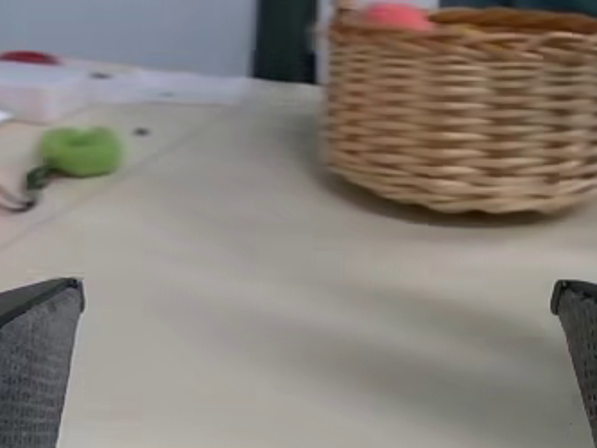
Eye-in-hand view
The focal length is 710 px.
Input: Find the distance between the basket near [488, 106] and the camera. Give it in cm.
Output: Roughly 39.5 cm from the viewpoint.
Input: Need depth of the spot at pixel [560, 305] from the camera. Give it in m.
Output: I'd estimate 0.105 m.
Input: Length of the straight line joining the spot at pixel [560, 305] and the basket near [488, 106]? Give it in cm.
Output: Around 30.6 cm, point to point.
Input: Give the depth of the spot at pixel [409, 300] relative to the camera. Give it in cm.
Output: It's 34.8 cm away.
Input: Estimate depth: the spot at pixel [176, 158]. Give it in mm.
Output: I'd estimate 531 mm.
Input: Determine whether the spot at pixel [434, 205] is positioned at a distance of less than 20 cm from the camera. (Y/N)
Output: N.
